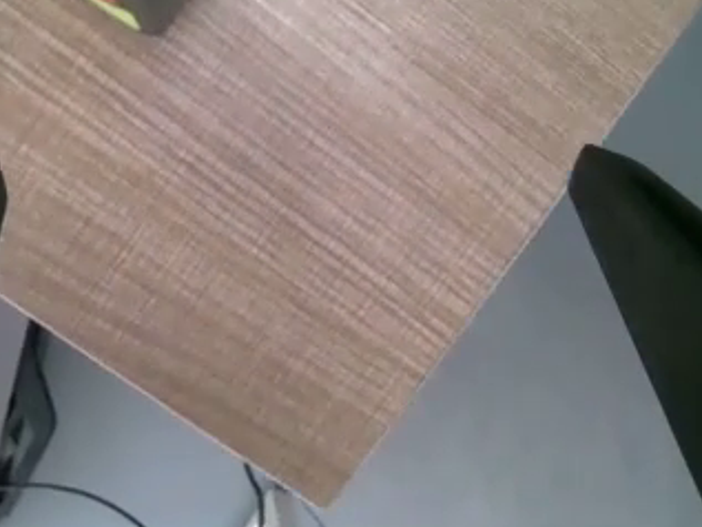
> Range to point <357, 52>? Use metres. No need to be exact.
0.23 metres
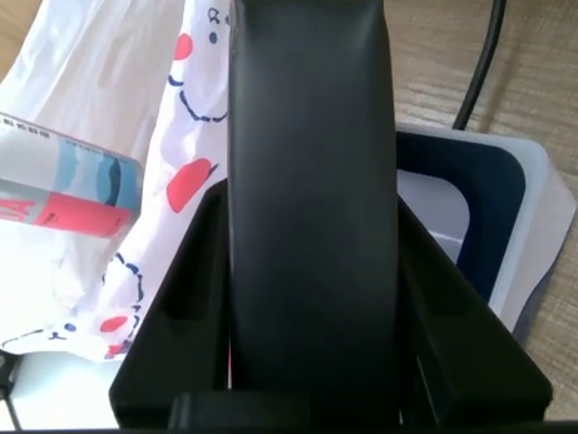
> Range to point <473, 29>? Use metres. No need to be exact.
0.19 metres
